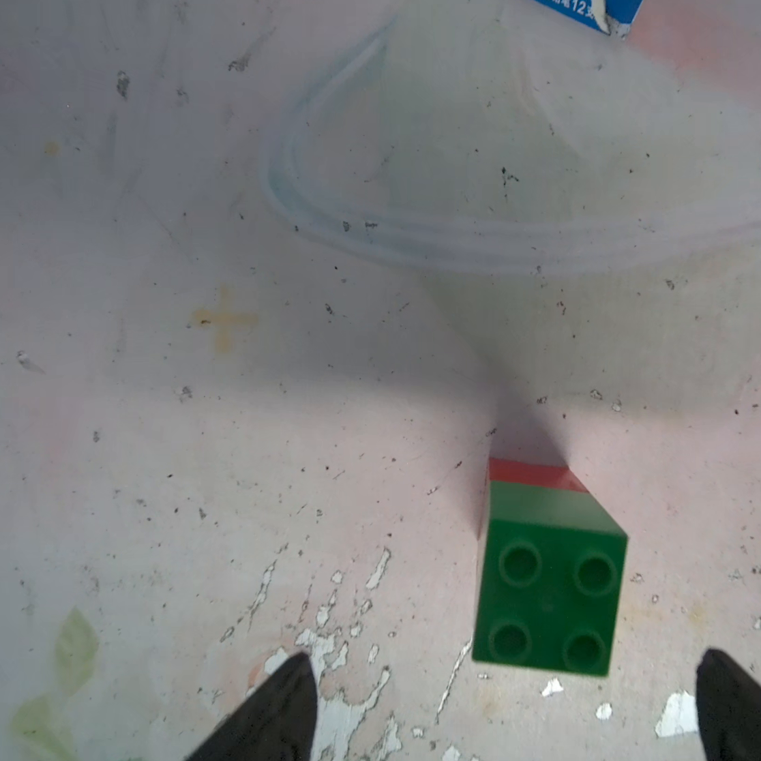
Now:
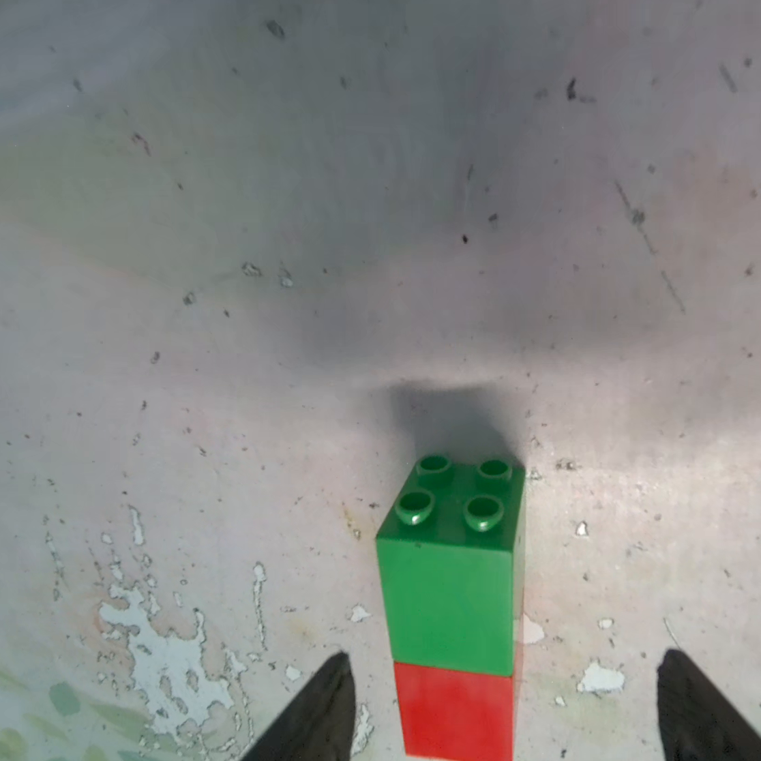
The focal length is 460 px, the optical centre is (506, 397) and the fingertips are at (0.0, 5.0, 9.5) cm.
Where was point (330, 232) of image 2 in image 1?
[657, 387]
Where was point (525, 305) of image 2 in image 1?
[759, 458]
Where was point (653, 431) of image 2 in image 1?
out of view
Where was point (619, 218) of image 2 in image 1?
out of view
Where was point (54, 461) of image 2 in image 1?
[336, 495]
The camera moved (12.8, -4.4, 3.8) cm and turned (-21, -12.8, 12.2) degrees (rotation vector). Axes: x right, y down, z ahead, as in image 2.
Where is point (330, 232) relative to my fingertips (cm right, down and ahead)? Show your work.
Match in image 1: (657, 387)
Lens distortion: small
Without the rotation = (657, 387) rotated by (21, 12.8, -12.2) degrees = (778, 144)
Disparity in x = 778 − 330 = 448 px
Pixels from centre = 778 − 506 = 272 px
Depth = (focal length × move right − pixels from centre × move ahead) ÷ disparity = (460 × 12.8 − 272 × 3.8) ÷ 448 = (5888 − 1033.6) ÷ 448 = 4854.4 ÷ 448 = 10.8 cm
Right of the camera ≈ -4.1 cm
Down from the camera ≈ -3.6 cm
Offset = (right, down, depth) − fingertips = (-4.1, -3.6, 10.8) − (0.0, 5.0, 9.5) = (-4.1, -8.6, 1.3) cm
Between the fingers? no
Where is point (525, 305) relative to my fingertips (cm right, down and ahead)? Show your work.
Match in image 1: (759, 458)
Lens distortion: small
Without the rotation = (759, 458) rotated by (21, 12.8, -12.2) degrees = (920, 202)
Disparity in x = 920 − 525 = 395 px
Pixels from centre = 920 − 506 = 414 px
Depth = (focal length × move right − pixels from centre × move ahead) ÷ disparity = (460 × 12.8 − 414 × 3.8) ÷ 395 = (5888 − 1573.2) ÷ 395 = 4314.8 ÷ 395 = 10.9 cm
Right of the camera ≈ 0.5 cm
Down from the camera ≈ -2.0 cm
Offset = (right, down, depth) − fingertips = (0.5, -2.0, 10.9) − (0.0, 5.0, 9.5) = (0.5, -7.0, 1.4) cm
Between the fingers? no
